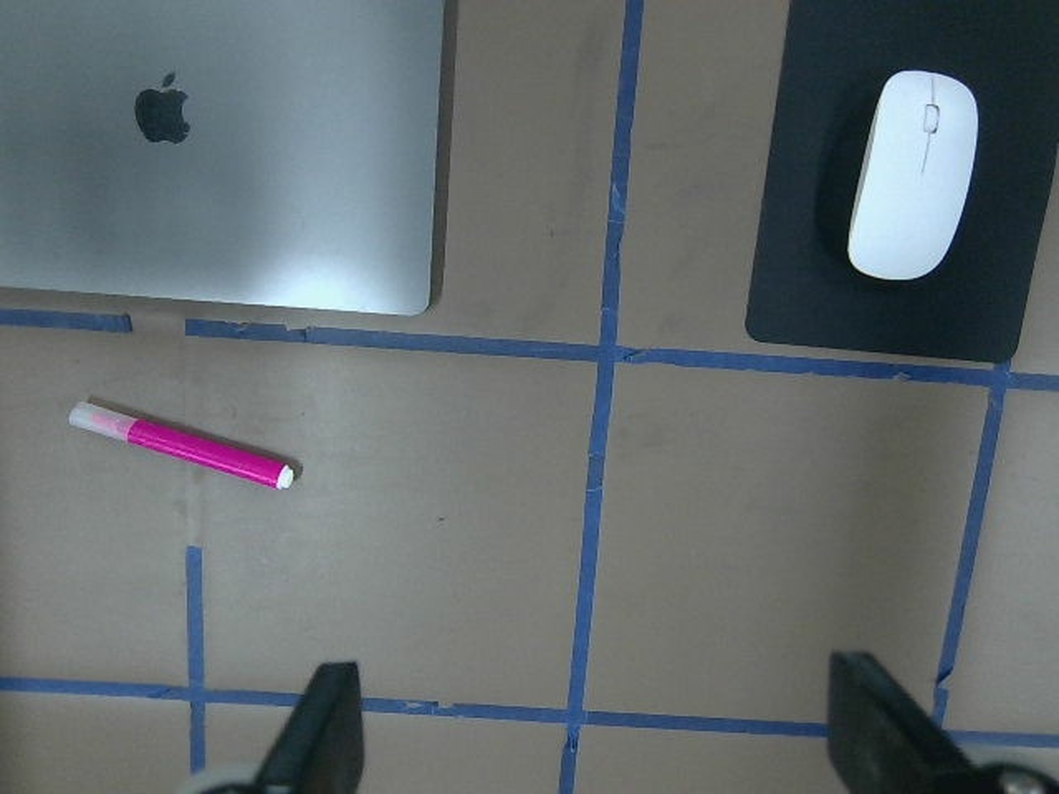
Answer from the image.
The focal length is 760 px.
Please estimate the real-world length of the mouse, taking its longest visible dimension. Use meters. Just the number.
0.113

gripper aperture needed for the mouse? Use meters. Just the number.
0.062

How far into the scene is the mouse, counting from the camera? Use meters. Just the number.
0.416

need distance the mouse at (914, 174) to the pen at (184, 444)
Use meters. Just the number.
0.444

